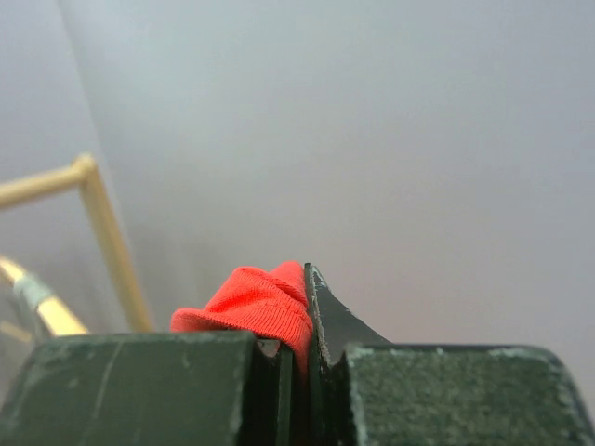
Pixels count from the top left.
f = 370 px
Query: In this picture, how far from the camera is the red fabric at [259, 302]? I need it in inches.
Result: It's about 3.7 inches away.
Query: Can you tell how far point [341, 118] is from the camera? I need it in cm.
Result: Around 43.5 centimetres.
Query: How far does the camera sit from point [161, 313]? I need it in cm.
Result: 86.1 centimetres.
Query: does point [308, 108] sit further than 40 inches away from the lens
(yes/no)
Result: no
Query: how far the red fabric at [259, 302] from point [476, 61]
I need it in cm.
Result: Estimated: 34.8 centimetres.
